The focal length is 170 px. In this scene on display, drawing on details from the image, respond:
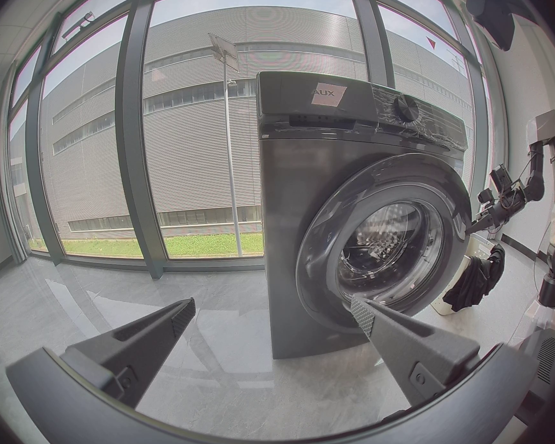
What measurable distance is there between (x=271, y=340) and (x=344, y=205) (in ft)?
1.500

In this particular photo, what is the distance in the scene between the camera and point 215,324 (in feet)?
2.205

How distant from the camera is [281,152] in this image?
0.263 meters

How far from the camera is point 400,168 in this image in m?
0.267

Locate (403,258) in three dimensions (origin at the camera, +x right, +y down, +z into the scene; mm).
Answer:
(394, 116, 444)

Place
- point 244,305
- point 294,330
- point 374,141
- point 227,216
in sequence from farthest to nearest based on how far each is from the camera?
point 227,216 → point 244,305 → point 294,330 → point 374,141

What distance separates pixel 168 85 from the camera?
0.663m

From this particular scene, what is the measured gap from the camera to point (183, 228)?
1.010 m

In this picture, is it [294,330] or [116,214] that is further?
[116,214]

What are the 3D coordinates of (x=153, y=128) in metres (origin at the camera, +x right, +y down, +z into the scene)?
(-0.727, -0.551, 0.747)

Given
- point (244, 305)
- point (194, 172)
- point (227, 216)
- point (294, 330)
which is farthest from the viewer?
point (227, 216)

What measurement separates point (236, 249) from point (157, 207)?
0.603 meters

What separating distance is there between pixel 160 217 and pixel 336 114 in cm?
114.1

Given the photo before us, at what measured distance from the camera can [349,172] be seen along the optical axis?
287 millimetres

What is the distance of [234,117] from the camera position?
2.603 ft

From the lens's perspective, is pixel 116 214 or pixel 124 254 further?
pixel 124 254

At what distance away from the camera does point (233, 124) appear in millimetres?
807

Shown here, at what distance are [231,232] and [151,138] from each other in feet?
2.552

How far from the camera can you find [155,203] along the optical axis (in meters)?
0.908

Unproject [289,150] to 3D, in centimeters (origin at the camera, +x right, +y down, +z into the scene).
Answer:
(2.0, -11.9, 26.3)

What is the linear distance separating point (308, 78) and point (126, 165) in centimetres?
96.3

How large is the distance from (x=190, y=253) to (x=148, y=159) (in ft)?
2.259

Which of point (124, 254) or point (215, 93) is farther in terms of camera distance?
point (124, 254)
